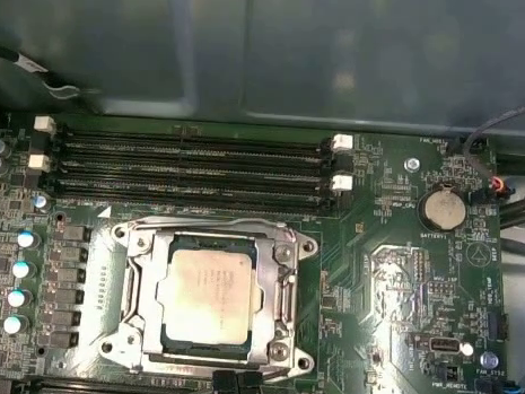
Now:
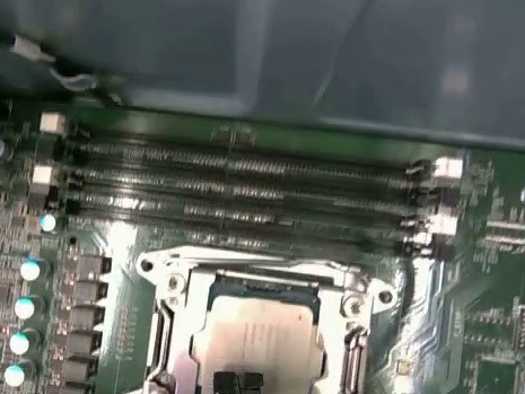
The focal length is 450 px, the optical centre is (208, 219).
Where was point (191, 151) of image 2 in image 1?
[152, 144]
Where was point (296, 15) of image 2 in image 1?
[208, 23]
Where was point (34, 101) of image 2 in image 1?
[28, 112]
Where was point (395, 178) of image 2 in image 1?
[309, 156]
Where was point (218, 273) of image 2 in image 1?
[176, 234]
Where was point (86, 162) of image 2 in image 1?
[70, 154]
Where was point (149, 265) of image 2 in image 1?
[121, 233]
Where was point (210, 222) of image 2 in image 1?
[169, 196]
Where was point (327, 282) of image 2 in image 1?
[262, 236]
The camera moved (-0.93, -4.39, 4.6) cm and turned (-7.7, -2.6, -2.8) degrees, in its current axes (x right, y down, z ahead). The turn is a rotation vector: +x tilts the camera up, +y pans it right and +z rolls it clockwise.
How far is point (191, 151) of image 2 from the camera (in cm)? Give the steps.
Same point in image 1: (152, 144)
Lens distortion: small
Corrected for the turn = (152, 144) rotated by (7.7, 2.6, 2.8) degrees = (177, 78)
Parallax in y = 78 - 151 = -73 px
Pixels from centre = 78 - 219 = -141 px
Depth = (focal length × move down - pixels from centre × move ahead) / parallax = (450 × (-4.39) - (-141) × 4.6) / (-73) = (-1975.5 - (-648.6)) / (-73) = -1326.9 / (-73) = 18.2 cm
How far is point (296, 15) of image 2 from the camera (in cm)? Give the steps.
Same point in image 1: (208, 23)
Lens distortion: small
Corrected for the turn = (208, 23) rotated by (7.7, 2.6, 2.8) degrees = (241, -54)
Parallax in y = -54 - 15 = -69 px
Pixels from centre = -54 - 219 = -273 px
Depth = (focal length × move down - pixels from centre × move ahead) / parallax = (450 × (-4.39) - (-273) × 4.6) / (-69) = (-1975.5 - (-1255.8)) / (-69) = -719.7 / (-69) = 10.4 cm
